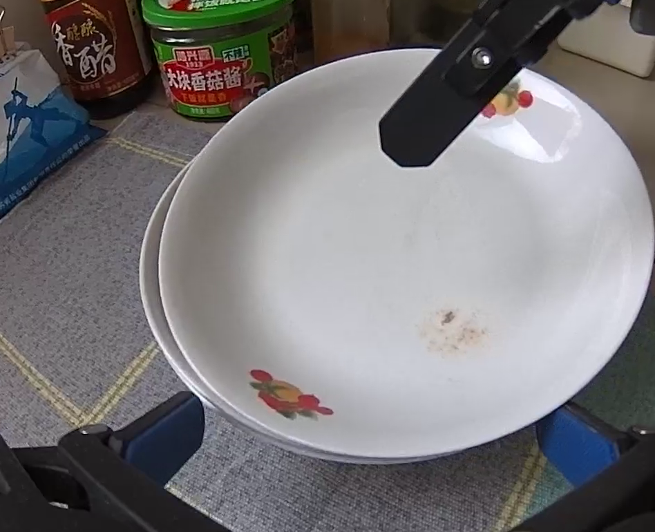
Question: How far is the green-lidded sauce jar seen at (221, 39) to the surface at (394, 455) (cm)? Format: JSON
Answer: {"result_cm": 24.5}

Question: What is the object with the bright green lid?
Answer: A jar of sauce

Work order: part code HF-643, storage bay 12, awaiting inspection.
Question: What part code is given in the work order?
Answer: HF-643

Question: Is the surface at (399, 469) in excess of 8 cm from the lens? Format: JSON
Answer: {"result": true}

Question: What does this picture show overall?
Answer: Stacked white plates with fruit decorations sit on a grey cloth with yellow lines, with gripper parts around them and a bottle, a jar and a packet behind.

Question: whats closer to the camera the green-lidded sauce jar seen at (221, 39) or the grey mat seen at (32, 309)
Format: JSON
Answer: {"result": "grey mat"}

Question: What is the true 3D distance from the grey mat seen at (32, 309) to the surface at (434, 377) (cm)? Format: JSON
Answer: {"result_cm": 19.4}

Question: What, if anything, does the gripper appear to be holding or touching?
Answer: Its blue-padded fingers are at the edge of the white plates, but it isn't clear whether they are touching them.

